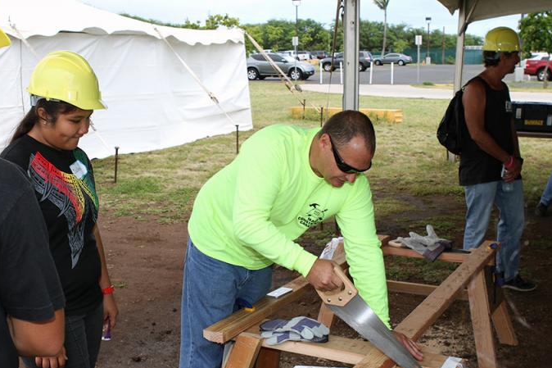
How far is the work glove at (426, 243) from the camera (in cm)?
416.0
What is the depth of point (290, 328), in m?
2.605
